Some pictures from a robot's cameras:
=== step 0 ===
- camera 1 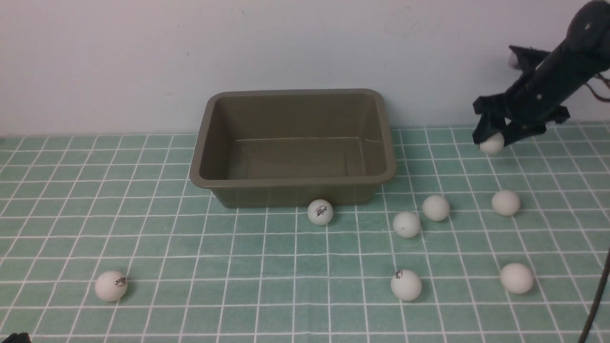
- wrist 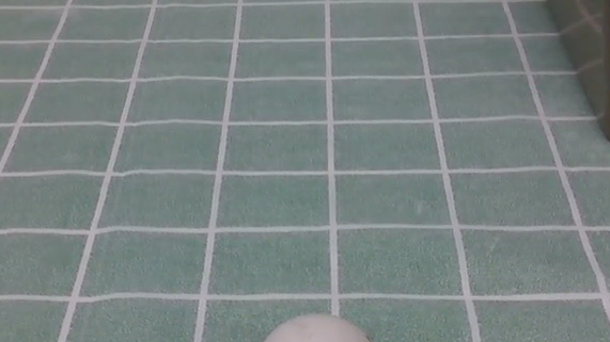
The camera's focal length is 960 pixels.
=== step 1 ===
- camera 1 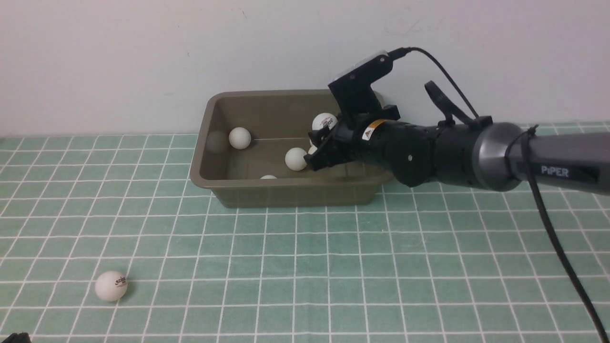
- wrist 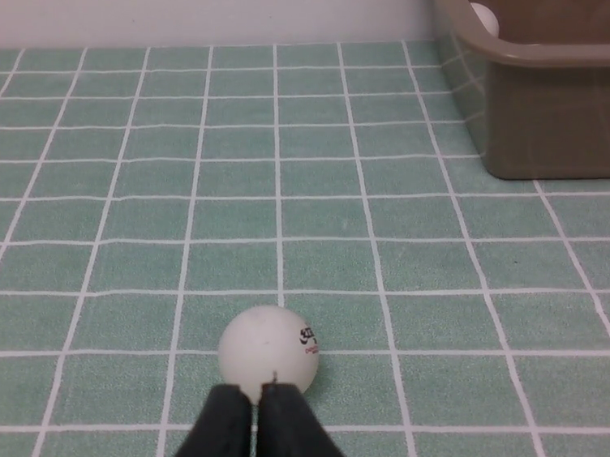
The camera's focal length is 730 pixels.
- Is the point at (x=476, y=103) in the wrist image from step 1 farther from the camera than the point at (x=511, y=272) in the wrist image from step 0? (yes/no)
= Yes
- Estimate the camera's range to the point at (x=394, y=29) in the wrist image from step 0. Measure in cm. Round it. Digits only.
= 49
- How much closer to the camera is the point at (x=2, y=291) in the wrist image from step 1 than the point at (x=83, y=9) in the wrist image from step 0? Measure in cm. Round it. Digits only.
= 19
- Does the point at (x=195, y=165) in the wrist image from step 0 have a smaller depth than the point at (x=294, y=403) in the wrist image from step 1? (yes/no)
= No
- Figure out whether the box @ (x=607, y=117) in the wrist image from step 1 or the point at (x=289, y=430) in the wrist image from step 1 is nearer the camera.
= point at (x=289, y=430) in the wrist image from step 1
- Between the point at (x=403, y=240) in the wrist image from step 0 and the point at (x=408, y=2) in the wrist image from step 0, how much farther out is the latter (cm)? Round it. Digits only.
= 16
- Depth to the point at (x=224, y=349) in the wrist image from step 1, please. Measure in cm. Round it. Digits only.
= 28
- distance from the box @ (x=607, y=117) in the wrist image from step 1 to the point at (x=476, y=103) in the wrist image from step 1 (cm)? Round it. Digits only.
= 6
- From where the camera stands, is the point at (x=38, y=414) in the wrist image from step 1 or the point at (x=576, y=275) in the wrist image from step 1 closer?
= point at (x=38, y=414) in the wrist image from step 1
